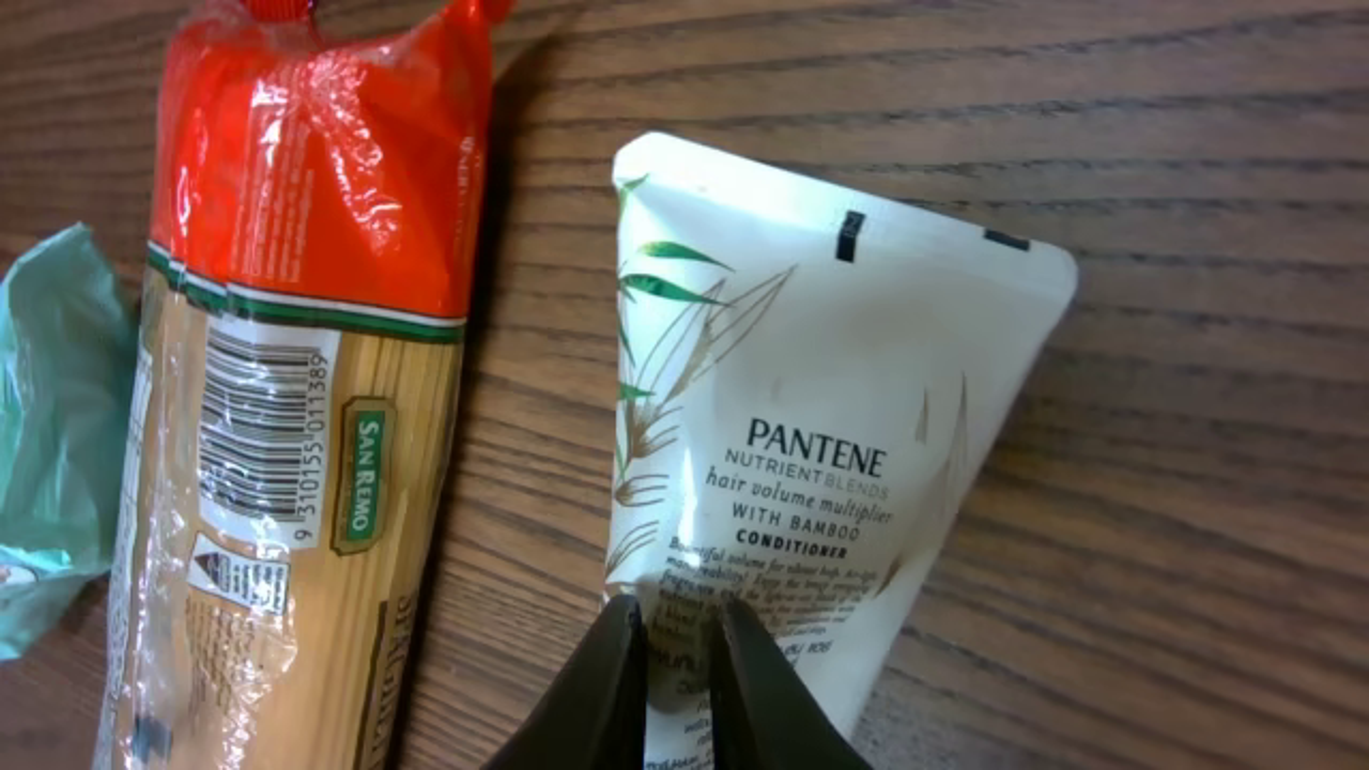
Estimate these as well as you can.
1. How wide is the barcode at [264, 407], for grasping purposes (cm)? Answer in JSON.
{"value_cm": 2.5}
2. Tell which is farther away: the barcode at [264, 407] or the teal packet. Answer in JSON.
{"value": "teal packet"}
